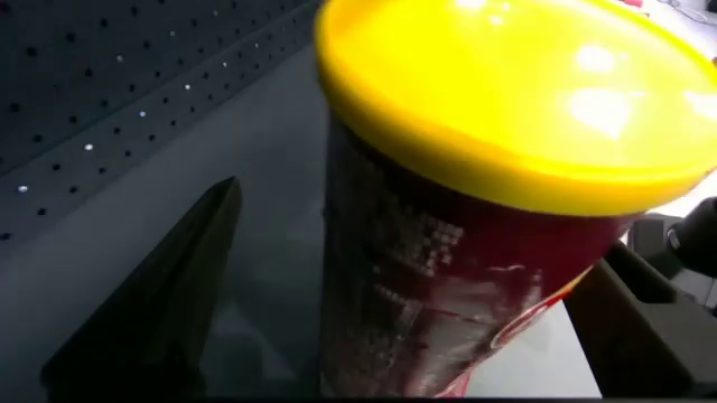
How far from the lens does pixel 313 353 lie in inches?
8.97

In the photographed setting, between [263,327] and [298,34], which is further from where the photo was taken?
[298,34]

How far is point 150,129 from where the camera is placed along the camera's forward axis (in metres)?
0.332

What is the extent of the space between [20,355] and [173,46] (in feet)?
0.842

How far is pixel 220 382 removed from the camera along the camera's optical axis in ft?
0.700

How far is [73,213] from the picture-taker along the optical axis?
11.32 inches

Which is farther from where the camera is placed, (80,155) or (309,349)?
(80,155)

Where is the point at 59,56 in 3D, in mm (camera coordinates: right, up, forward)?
(-204, 103, 246)

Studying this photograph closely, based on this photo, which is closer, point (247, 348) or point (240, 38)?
point (247, 348)

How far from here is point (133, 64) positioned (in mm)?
296

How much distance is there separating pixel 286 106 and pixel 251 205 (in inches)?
5.71

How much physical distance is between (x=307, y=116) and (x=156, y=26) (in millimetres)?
154

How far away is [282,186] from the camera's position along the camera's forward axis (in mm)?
321

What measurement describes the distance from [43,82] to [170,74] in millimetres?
104

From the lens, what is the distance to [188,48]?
33.8cm

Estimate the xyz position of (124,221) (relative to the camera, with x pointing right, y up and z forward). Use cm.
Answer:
(-18.4, -1.1, 28.6)

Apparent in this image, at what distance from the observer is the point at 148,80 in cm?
31.2
